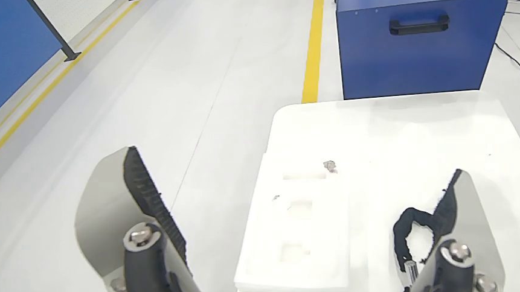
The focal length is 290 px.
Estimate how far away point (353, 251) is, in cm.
54.0
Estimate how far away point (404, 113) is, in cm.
75.2
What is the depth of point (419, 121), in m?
0.727
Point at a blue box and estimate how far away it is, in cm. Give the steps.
Location: (418, 26)
Edge pixels: (337, 21), (504, 9)
Size in pixels = √((504 - 337)² + (21 - 9)²) = 167 px
Real size ≈ 40.2 cm
Distance = focal length × real size / size in pixels = 290 × 40.2 / 167 = 69.8 cm
